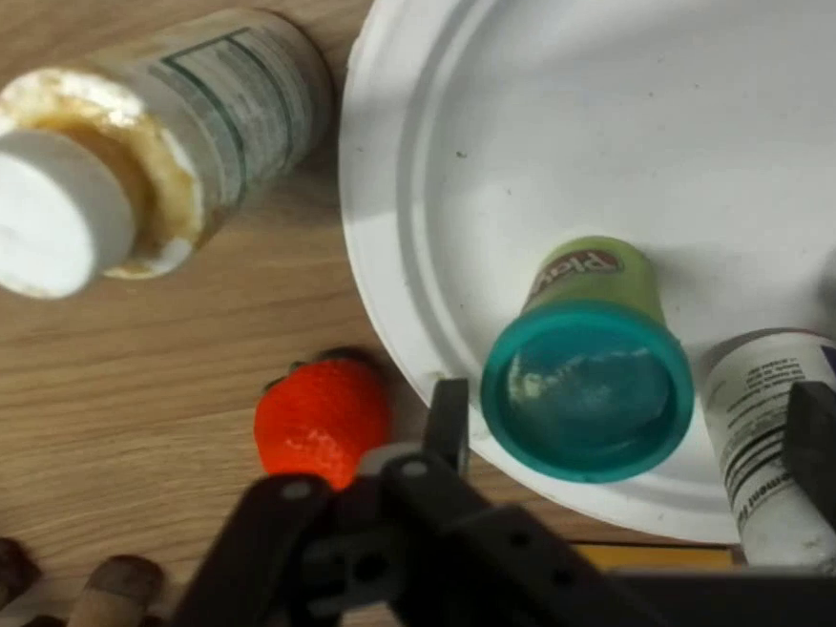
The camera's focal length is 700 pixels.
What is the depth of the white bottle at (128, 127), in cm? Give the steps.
Physical size ≈ 4.2 cm
Edge pixels: (104, 49), (173, 268)
Size in pixels = √((173 - 104)² + (268 - 49)²) = 230 px
Distance = focal length × physical size / size in pixels = 700 × 4.2 / 230 = 12.8 cm
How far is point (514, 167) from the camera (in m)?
0.19
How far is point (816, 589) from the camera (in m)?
0.09
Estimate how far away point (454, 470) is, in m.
0.12
